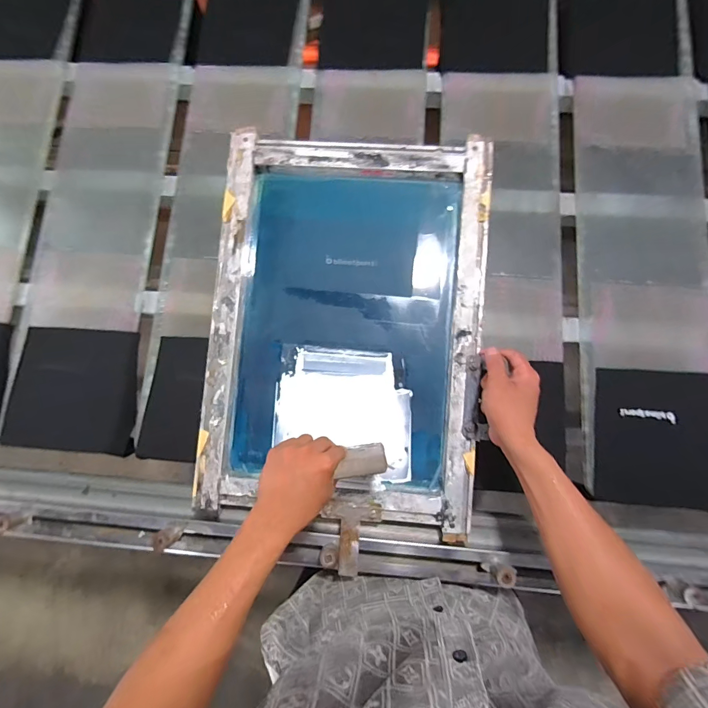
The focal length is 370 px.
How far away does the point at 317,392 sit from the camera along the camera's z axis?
1.837 ft

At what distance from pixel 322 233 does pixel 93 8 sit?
68.8 cm

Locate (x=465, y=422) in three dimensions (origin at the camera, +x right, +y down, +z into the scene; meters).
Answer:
(0.153, 0.095, 0.516)

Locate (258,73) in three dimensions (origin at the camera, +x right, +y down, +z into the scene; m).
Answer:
(-0.166, -0.487, 0.646)

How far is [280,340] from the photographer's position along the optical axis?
56.7 centimetres

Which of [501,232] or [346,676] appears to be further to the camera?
[501,232]

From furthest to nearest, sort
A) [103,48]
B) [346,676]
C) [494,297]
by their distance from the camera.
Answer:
[103,48] > [494,297] > [346,676]

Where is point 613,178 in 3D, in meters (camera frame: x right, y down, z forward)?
(0.400, -0.270, 0.578)

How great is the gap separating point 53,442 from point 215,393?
0.283 m

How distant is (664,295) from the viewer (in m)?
0.548

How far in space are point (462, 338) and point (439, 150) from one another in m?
0.273

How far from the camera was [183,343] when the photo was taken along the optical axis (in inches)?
23.35

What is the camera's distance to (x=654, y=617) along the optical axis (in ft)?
1.051

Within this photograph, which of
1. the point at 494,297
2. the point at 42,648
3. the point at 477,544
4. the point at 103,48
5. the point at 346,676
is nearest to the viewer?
the point at 346,676

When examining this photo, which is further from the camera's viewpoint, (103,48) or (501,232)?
(103,48)

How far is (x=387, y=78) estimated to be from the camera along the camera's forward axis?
64.5cm

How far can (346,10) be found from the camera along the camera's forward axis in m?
0.754

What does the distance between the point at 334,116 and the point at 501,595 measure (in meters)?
0.787

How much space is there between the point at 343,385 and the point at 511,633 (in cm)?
37.0

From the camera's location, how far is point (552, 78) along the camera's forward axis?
0.610 metres

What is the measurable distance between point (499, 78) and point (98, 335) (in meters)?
0.774

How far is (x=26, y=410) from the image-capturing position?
0.586 metres
